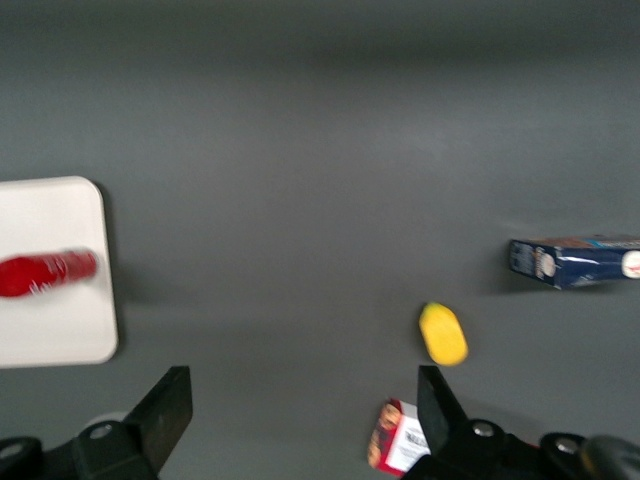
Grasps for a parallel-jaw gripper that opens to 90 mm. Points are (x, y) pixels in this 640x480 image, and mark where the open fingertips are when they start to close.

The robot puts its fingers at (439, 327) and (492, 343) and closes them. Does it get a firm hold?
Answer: No

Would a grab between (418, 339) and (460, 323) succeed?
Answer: Yes

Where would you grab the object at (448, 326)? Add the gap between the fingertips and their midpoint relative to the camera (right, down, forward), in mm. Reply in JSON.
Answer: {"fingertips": [[416, 339], [463, 322]], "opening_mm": 71, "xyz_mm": [169, 133, 564]}

